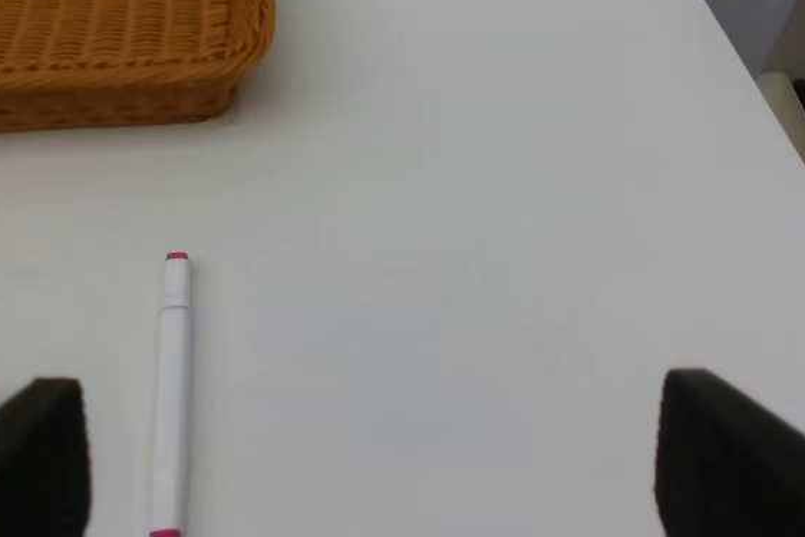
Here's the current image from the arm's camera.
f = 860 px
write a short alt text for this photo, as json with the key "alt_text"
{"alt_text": "a white marker with red ends lying on a white table near a brown wicker basket, with dark gripper fingers at the bottom corners"}
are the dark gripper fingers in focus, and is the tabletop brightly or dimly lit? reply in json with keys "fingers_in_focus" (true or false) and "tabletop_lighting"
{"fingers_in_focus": false, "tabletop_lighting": "brightly lit"}
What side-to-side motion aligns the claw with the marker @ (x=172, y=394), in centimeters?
left by 8.5 cm
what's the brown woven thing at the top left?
a wicker basket
